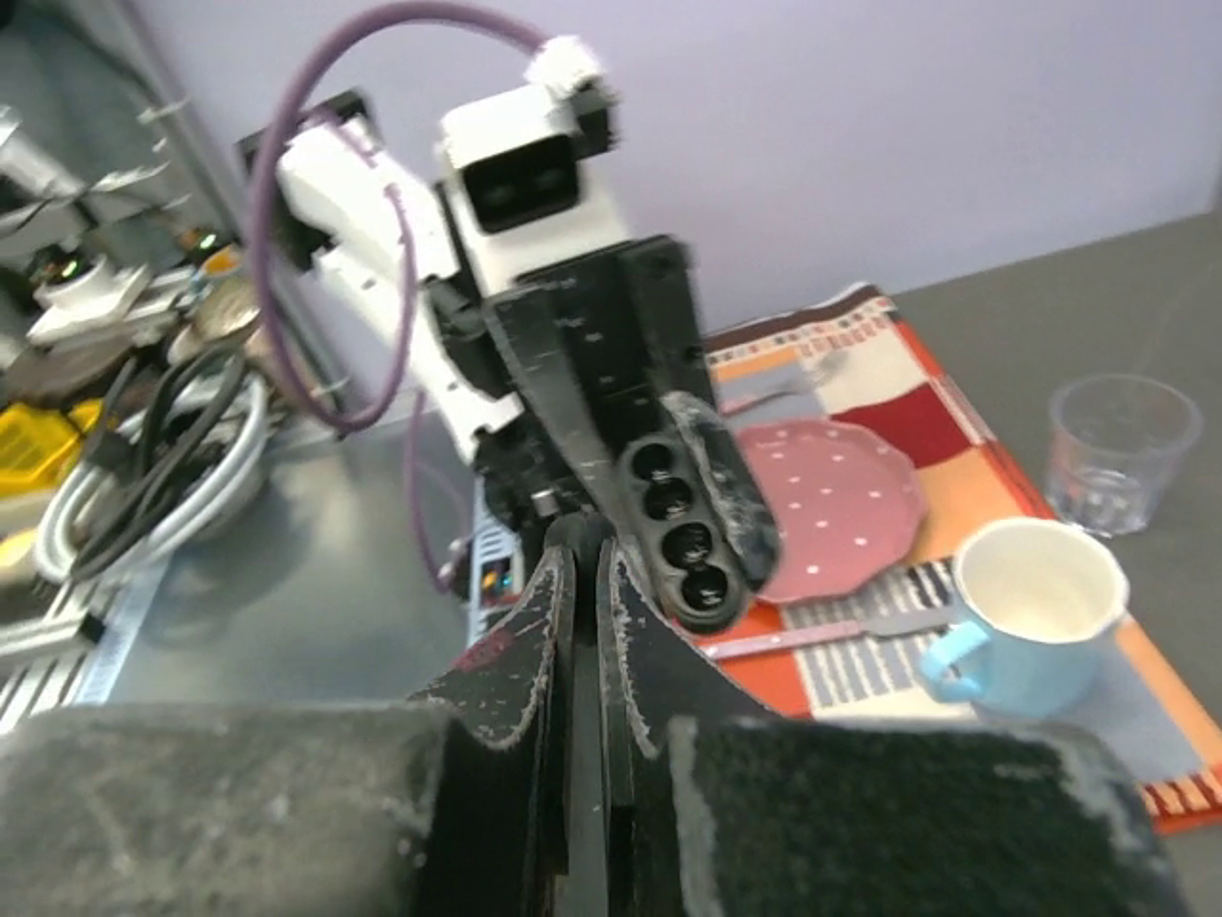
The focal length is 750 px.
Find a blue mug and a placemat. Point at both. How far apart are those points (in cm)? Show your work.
Blue mug: pixel (1041, 587), depth: about 43.3 cm
Placemat: pixel (892, 390), depth: about 68.4 cm
Offset across the image: about 14.0 cm
Depth offset = 68.4 - 43.3 = 25.1 cm
Total distance = sqrt(offset across the image^2 + depth offset^2) = sqrt(14.0^2 + 25.1^2) = 28.7 cm
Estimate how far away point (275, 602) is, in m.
0.689
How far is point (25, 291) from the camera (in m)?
1.235
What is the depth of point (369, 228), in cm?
46.0
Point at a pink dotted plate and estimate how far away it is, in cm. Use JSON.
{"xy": [842, 491], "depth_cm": 60.7}
